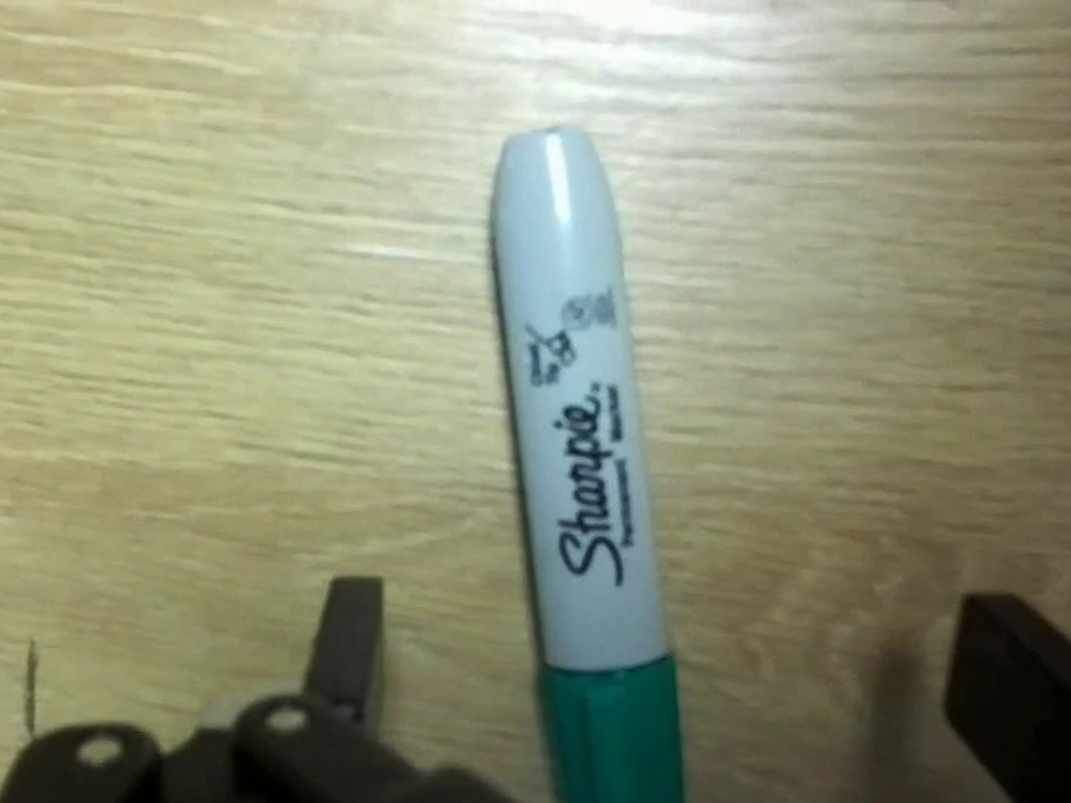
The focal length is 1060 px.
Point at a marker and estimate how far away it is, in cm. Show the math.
Location: (608, 670)
Edge pixels: (524, 501), (647, 488)
Size in the image = √((647 − 524)² + (501 − 488)²) = 124 px
Real size ≈ 2.1 cm
Distance from the camera = focal length × real size ÷ size in the image = 1060 × 2.1 ÷ 124 = 18.0 cm
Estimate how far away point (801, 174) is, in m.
0.178
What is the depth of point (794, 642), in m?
0.197
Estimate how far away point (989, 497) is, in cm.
18.8
